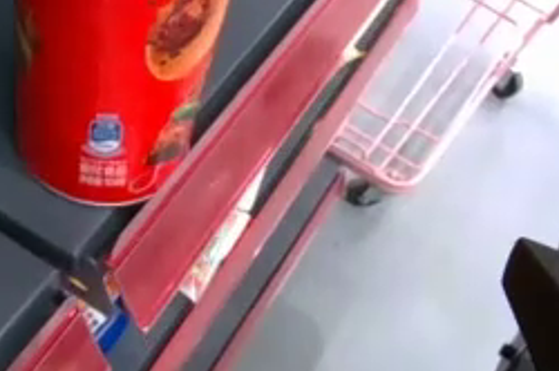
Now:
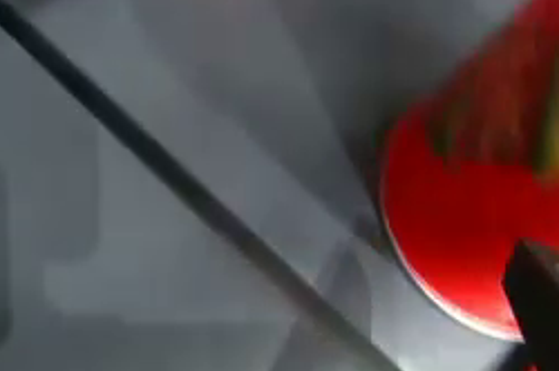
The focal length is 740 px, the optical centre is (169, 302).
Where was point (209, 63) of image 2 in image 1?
out of view
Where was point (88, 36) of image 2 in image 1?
out of view
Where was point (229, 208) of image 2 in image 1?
out of view
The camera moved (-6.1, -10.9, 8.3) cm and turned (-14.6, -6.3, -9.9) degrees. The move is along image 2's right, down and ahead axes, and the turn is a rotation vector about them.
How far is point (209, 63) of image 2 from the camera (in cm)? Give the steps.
In image 1: out of view, so can't triangulate
Estimated depth ≈ 17.4 cm
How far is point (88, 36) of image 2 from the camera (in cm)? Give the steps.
In image 1: out of view, so can't triangulate
Estimated depth ≈ 17.2 cm
